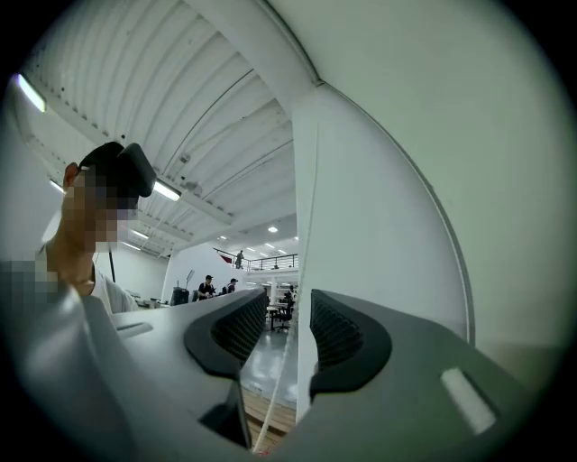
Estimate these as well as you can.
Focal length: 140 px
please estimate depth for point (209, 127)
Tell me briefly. Roughly 0.97 m from the viewpoint.
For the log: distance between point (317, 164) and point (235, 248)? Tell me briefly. I'd say 3.99 m.
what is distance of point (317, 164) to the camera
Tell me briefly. Around 0.26 m.
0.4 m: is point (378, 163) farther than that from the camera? no
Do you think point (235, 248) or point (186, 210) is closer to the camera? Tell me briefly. Point (186, 210) is nearer.
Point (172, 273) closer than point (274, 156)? no
